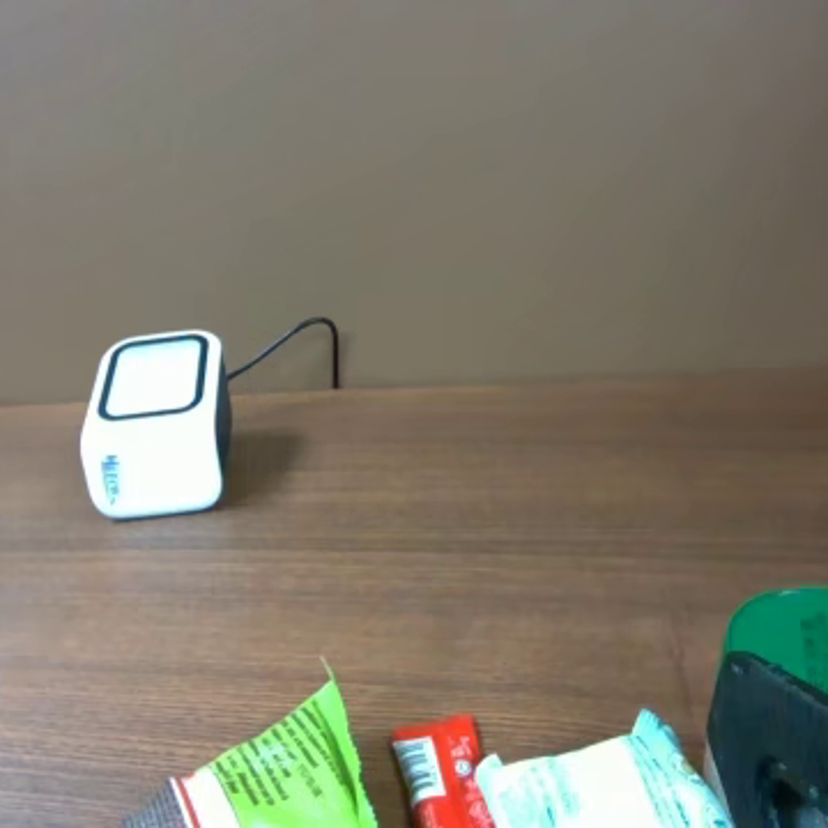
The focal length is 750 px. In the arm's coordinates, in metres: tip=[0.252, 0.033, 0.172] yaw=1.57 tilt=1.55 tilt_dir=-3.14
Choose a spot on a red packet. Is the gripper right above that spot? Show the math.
Red packet: pixel (438, 748)
Going straight down, the gripper lands: below the picture
Offset right in the picture ~ 0.013 m
Offset up in the picture ~ 0.142 m
Picture right, in the arm's axes = (cos(yaw), sin(yaw)) = (cos(1.57), sin(1.57)) = (0.001, 1.000)
Picture up, in the arm's axes = (-sin(yaw), cos(yaw)) = (-1.000, 0.001)
Move = offset right * picture right + offset up * picture up = 0.013 * (0.001, 1.000) + 0.142 * (-1.000, 0.001) = (-0.142, 0.013) m
New position = tip + move = (0.252, 0.033) + (-0.142, 0.013) = (0.110, 0.046) m
Distance to move = sqrt((-0.142)**2 + 0.013**2) = 0.143 m
Lined up (within 0.02 m)? 0.143 >= 0.02, so no
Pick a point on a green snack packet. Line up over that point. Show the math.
Green snack packet: pixel (284, 783)
Going straight down, the gripper lands: below the picture
Offset right in the picture ~ -0.043 m
Offset up in the picture ~ 0.112 m
Picture right, in the arm's axes = (cos(yaw), sin(yaw)) = (cos(1.57), sin(1.57)) = (0.001, 1.000)
Picture up, in the arm's axes = (-sin(yaw), cos(yaw)) = (-1.000, 0.001)
Move = offset right * picture right + offset up * picture up = -0.043 * (0.001, 1.000) + 0.112 * (-1.000, 0.001) = (-0.112, -0.043) m
New position = tip + move = (0.252, 0.033) + (-0.112, -0.043) = (0.140, -0.010) m
Distance to move = sqrt((-0.112)**2 + (-0.043)**2) = 0.120 m
Lined up to begin with (within 0.02 m)? 0.120 >= 0.02, so no
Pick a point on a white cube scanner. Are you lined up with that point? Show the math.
White cube scanner: pixel (157, 424)
Going straight down, the gripper lands: below the picture
Offset right in the picture ~ -0.143 m
Offset up in the picture ~ 0.361 m
Picture right, in the arm's axes = (cos(yaw), sin(yaw)) = (cos(1.57), sin(1.57)) = (0.001, 1.000)
Picture up, in the arm's axes = (-sin(yaw), cos(yaw)) = (-1.000, 0.001)
Move = offset right * picture right + offset up * picture up = -0.143 * (0.001, 1.000) + 0.361 * (-1.000, 0.001) = (-0.361, -0.143) m
New position = tip + move = (0.252, 0.033) + (-0.361, -0.143) = (-0.109, -0.110) m
Distance to move = sqrt((-0.361)**2 + (-0.143)**2) = 0.388 m
Lined up (within 0.02 m)? 0.388 >= 0.02, so no
